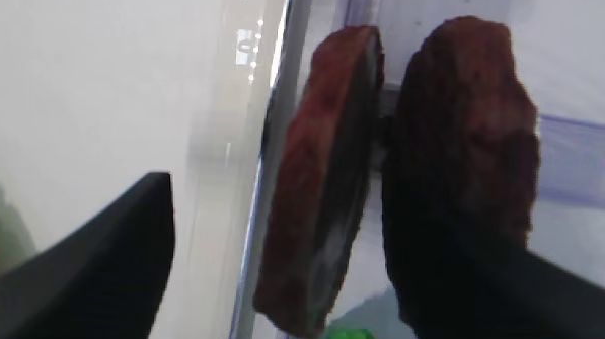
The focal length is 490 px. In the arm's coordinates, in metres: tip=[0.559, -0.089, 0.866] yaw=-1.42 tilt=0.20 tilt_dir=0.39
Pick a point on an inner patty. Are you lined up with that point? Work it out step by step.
Inner patty: pixel (317, 178)
Spot straight below the gripper: (281, 204)
Offset right in the picture ≈ 0.009 m
Offset up in the picture ≈ 0.010 m
Picture right, in the arm's axes = (cos(yaw), sin(yaw)) = (cos(-1.42), sin(-1.42)) = (0.150, -0.989)
Picture up, in the arm's axes = (-sin(yaw), cos(yaw)) = (0.989, 0.150)
Move = offset right × picture right + offset up × picture up = 0.009 × (0.150, -0.989) + 0.010 × (0.989, 0.150) = (0.011, -0.007) m
Target = tip + move = (0.559, -0.089) + (0.011, -0.007) = (0.570, -0.096) m
Length of the move = √(0.011² + (-0.007)²) = 0.013 m
Lined up (within 0.02 m)? 0.013 < 0.02, so yes
